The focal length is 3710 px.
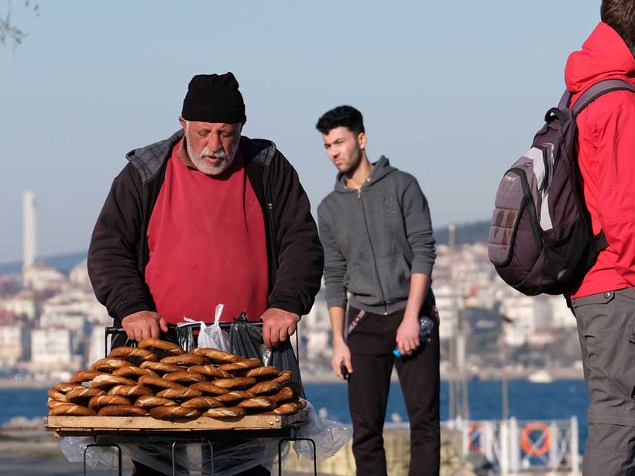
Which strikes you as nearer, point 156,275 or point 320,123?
point 156,275

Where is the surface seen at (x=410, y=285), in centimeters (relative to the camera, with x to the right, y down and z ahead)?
(46, 23, 1828)

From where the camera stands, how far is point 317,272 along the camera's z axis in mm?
13062

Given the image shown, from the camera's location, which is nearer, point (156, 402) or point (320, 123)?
point (156, 402)

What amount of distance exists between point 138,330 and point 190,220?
64cm

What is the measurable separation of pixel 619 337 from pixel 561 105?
0.99 metres

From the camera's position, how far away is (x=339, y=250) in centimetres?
1872

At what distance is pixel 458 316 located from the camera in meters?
77.4

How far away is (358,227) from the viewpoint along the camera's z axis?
18440 millimetres

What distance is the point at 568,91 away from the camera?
13.0 metres

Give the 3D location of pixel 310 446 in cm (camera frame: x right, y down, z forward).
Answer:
(-2, 72, 1276)

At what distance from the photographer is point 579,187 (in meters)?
12.6

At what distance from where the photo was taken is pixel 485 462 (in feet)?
224

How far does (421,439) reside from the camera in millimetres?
18793

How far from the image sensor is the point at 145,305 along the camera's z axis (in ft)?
42.0

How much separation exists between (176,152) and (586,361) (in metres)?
1.65

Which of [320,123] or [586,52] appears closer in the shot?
[586,52]

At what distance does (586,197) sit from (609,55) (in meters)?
0.51

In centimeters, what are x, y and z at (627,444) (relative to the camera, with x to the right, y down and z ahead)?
(104, 69, 1242)

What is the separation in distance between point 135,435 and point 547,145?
1.87 metres

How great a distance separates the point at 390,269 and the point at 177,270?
17.8ft
